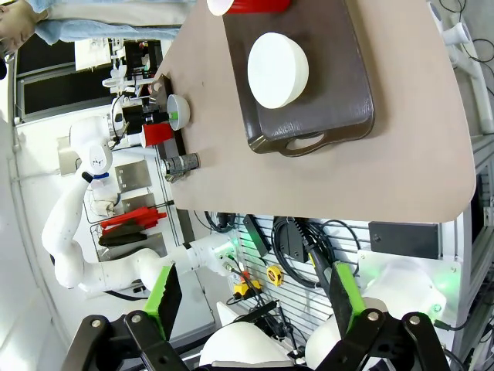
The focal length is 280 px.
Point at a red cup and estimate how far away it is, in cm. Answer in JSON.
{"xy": [153, 134], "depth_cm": 96.0}
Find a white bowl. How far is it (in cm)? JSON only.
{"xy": [279, 65], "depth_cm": 35.8}
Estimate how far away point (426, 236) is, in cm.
42.0
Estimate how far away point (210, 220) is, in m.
1.198
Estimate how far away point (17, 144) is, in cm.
301.8
